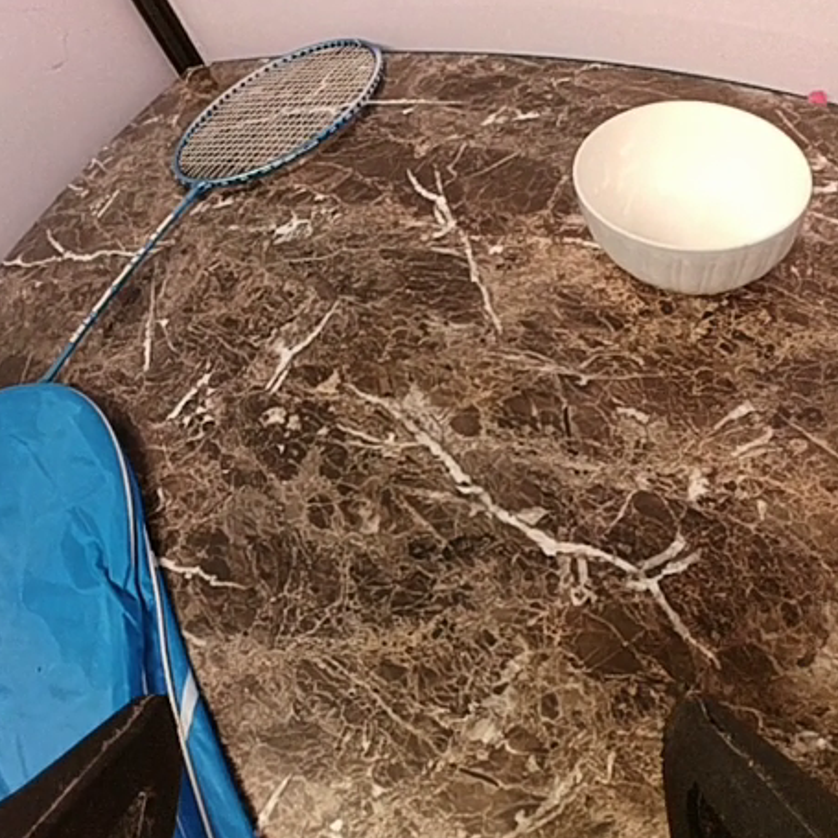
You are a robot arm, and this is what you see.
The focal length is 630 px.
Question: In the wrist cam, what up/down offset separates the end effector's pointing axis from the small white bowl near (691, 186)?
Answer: Nudge it 6.9 centimetres up.

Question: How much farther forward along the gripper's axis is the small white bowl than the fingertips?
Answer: Roughly 26.4 centimetres ahead of the tips.

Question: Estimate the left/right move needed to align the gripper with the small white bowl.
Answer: 14.4 centimetres to the right, roughly.

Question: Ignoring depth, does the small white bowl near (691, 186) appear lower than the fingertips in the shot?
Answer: No.

